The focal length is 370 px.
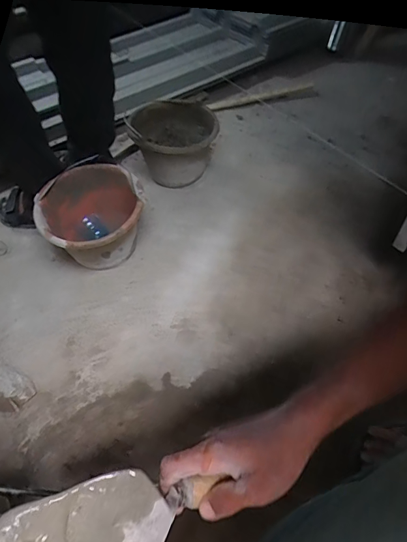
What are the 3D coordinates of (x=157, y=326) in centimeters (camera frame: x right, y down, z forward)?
(-9.7, 11.7, 78.6)

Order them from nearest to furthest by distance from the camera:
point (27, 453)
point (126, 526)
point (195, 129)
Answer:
point (126, 526), point (27, 453), point (195, 129)

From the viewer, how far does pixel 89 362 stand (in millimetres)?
741

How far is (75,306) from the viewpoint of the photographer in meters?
0.822

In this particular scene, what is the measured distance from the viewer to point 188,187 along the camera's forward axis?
993 millimetres

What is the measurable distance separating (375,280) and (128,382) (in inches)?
22.09

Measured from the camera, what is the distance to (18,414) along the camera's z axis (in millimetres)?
682

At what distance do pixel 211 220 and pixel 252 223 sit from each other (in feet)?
0.348

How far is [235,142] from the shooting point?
1067mm

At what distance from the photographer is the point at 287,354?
27.91 inches

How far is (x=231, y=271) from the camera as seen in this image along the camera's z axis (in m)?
0.845

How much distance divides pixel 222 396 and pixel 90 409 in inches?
9.56

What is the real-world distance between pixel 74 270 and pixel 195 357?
36.5 centimetres

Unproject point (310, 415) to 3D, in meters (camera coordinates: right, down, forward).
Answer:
(0.092, 0.123, 0.318)

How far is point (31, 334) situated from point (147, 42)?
3.234ft

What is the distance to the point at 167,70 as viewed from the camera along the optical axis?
114.7 cm

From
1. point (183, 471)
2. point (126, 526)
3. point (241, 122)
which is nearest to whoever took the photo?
point (126, 526)

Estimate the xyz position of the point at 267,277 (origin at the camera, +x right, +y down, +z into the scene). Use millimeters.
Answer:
(142, 14, 826)

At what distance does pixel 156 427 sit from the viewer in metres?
0.669

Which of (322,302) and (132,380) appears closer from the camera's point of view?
(132,380)

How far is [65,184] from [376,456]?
2.624 ft

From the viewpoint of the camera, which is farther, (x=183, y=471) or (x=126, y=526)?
(x=183, y=471)

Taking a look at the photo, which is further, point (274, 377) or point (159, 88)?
point (159, 88)
